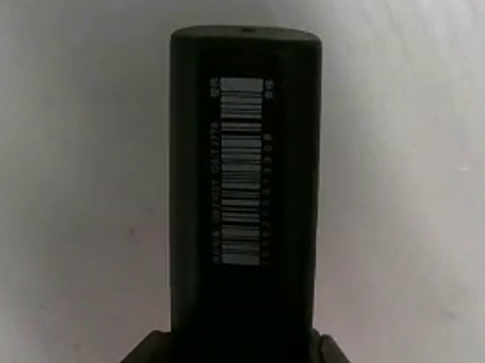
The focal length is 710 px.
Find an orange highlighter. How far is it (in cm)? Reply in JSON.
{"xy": [246, 84], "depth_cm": 12.3}
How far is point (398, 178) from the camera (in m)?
0.167
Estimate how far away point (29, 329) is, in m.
0.184
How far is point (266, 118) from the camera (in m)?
0.124
